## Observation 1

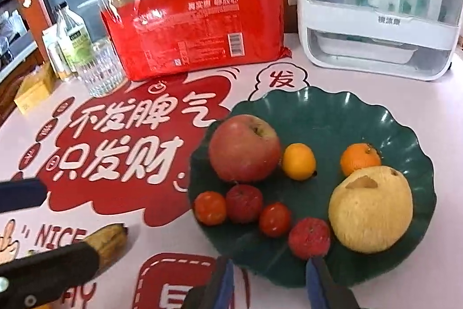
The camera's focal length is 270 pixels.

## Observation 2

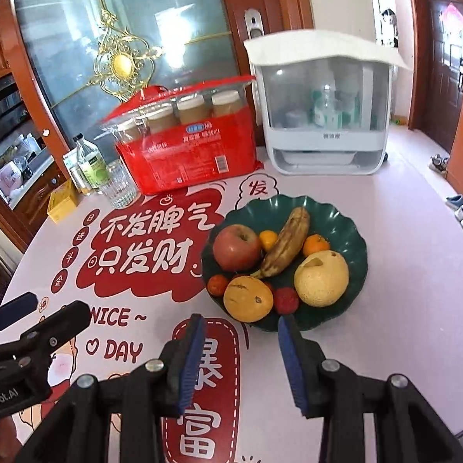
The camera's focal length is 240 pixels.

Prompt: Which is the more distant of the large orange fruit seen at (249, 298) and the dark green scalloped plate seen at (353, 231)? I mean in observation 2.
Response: The dark green scalloped plate

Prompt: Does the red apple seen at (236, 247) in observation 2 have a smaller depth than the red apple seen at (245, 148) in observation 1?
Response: No

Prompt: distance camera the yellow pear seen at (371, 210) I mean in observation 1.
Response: 18.1 centimeters

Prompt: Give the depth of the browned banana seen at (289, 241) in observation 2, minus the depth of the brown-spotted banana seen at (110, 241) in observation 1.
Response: 9.0 centimeters

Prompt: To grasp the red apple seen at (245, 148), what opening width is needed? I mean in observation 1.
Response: 6.8 centimeters

